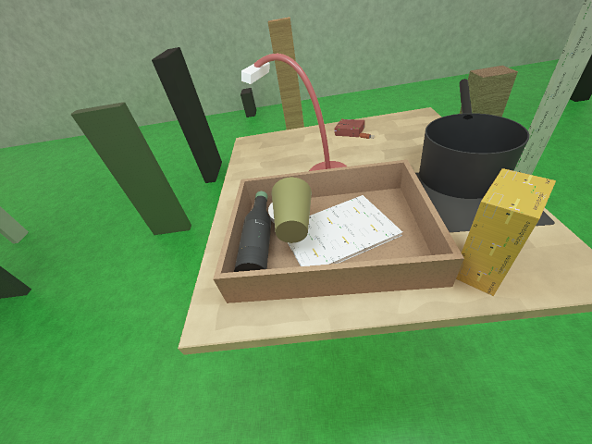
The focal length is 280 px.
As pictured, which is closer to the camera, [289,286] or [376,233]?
[289,286]

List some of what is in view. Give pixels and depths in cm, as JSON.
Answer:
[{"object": "box", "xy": [350, 128], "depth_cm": 91.4}, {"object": "bottle", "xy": [254, 237], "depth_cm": 54.0}, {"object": "cup", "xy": [291, 209], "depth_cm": 51.1}]

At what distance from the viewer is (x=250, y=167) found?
2.863 ft

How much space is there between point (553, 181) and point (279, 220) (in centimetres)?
40.7

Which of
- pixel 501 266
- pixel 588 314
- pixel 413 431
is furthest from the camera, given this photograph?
pixel 588 314

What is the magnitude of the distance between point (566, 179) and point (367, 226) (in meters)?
1.949

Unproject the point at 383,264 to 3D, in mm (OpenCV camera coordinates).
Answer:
(138, 66, 435)

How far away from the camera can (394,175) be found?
660 millimetres

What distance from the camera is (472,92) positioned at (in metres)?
2.157

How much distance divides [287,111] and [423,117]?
4.832ft

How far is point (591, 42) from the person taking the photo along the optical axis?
1.282 metres

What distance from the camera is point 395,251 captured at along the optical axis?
54.1 cm

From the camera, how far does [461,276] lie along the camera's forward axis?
0.469 m

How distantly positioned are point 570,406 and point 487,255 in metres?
0.996

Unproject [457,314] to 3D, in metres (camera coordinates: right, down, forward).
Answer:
(0.254, 0.146, 0.435)

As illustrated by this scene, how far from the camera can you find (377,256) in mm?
537

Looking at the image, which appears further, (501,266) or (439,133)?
(439,133)

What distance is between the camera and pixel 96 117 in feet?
4.496
